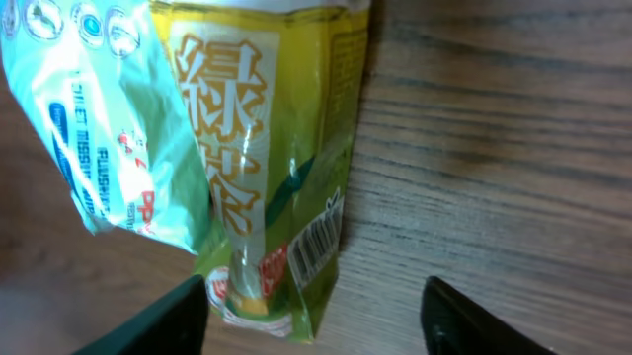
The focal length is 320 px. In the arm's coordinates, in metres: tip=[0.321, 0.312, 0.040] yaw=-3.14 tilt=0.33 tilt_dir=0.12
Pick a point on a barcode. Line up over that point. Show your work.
Barcode: at (312, 248)
Spot straight below the gripper: (332, 250)
Gap right in the image ≈ -0.005 m
Gap up in the image ≈ 0.005 m
Image right, in the arm's axes = (cos(yaw), sin(yaw)) = (cos(-3.14), sin(-3.14)) = (-1.000, -0.002)
Image up, in the arm's axes = (-sin(yaw), cos(yaw)) = (0.002, -1.000)
Move = gap right · image right + gap up · image up = -0.005 · (-1.000, -0.002) + 0.005 · (0.002, -1.000) = (0.005, -0.005) m
New position = tip + move = (0.321, 0.312) + (0.005, -0.005) = (0.326, 0.307) m
Length of the move = √(0.005² + (-0.005)²) = 0.007 m
Lined up before moving (within 0.02 m)? 0.007 < 0.02, so yes
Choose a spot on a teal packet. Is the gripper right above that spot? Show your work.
Teal packet: at (93, 85)
Spot straight below the gripper: (332, 250)
Gap right in the image ≈ -0.091 m
Gap up in the image ≈ 0.051 m
Image right, in the arm's axes = (cos(yaw), sin(yaw)) = (cos(-3.14), sin(-3.14)) = (-1.000, -0.002)
Image up, in the arm's axes = (-sin(yaw), cos(yaw)) = (0.002, -1.000)
Move = gap right · image right + gap up · image up = -0.091 · (-1.000, -0.002) + 0.051 · (0.002, -1.000) = (0.091, -0.051) m
New position = tip + move = (0.321, 0.312) + (0.091, -0.051) = (0.412, 0.261) m
Length of the move = √(0.091² + (-0.051)²) = 0.104 m
Lined up (within 0.02 m)? 0.104 ≥ 0.02, so no
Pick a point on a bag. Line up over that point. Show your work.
Bag: at (267, 55)
Spot straight below the gripper: (332, 250)
Gap right in the image ≈ -0.012 m
Gap up in the image ≈ 0.065 m
Image right, in the arm's axes = (cos(yaw), sin(yaw)) = (cos(-3.14), sin(-3.14)) = (-1.000, -0.002)
Image up, in the arm's axes = (-sin(yaw), cos(yaw)) = (0.002, -1.000)
Move = gap right · image right + gap up · image up = -0.012 · (-1.000, -0.002) + 0.065 · (0.002, -1.000) = (0.012, -0.065) m
New position = tip + move = (0.321, 0.312) + (0.012, -0.065) = (0.333, 0.247) m
Length of the move = √(0.012² + (-0.065)²) = 0.066 m
Lined up before moving (within 0.02 m)? 0.066 ≥ 0.02, so no
